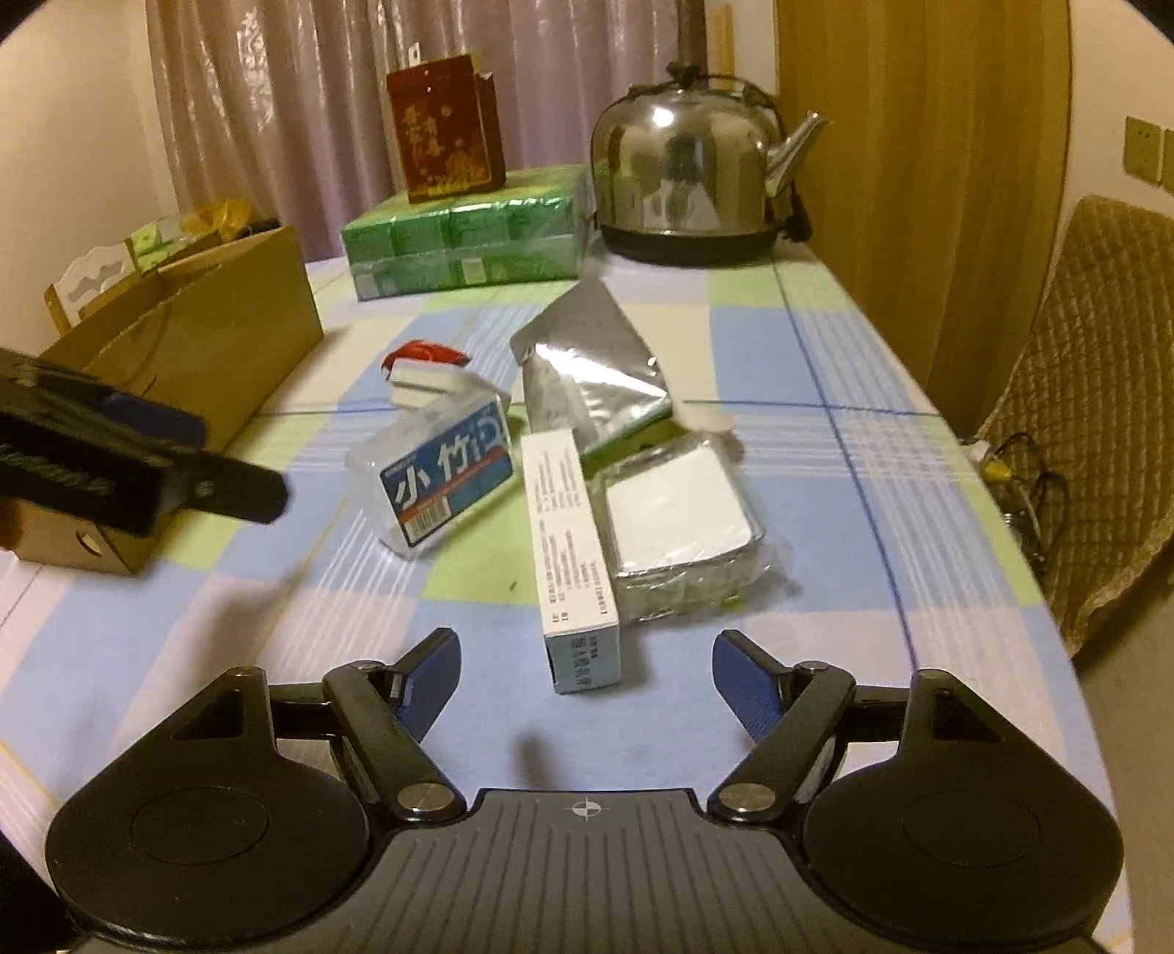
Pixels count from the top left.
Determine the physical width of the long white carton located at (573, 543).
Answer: 2.6 cm
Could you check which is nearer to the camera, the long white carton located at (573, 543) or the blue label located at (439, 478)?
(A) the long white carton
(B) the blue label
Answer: (A)
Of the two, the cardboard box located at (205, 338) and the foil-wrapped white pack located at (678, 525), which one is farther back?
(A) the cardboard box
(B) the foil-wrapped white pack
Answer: (A)
